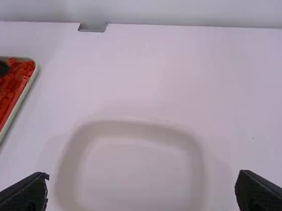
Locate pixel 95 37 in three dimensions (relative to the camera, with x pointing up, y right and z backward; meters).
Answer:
(0.151, -0.100, -0.440)

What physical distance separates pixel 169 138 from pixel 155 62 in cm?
17.0

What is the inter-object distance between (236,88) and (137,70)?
18.1 centimetres

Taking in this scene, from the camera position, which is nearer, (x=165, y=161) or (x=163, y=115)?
(x=165, y=161)

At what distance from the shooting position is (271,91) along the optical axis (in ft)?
1.104

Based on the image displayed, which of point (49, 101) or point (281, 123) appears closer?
point (281, 123)

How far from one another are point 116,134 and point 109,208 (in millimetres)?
102

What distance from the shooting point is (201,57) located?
390 mm

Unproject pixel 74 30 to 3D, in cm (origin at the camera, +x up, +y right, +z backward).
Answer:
(17.5, -15.3, -46.0)

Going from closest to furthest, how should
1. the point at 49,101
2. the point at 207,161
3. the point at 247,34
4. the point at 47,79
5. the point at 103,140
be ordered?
the point at 207,161, the point at 103,140, the point at 49,101, the point at 47,79, the point at 247,34

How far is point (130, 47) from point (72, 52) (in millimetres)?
124

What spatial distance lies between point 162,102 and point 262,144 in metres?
0.163

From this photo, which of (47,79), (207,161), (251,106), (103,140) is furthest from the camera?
(47,79)

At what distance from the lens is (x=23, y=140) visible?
313 mm

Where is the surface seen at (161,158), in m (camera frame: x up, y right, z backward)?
(-0.076, 0.030, -0.283)

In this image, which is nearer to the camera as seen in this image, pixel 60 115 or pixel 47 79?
pixel 60 115

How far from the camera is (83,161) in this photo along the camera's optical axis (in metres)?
0.284

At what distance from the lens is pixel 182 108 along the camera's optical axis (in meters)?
0.329

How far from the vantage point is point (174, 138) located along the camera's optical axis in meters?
0.280

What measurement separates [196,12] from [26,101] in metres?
0.390

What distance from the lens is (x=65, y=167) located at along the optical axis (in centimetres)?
25.9

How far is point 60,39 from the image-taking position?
17.46 inches

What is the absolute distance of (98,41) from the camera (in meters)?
0.433
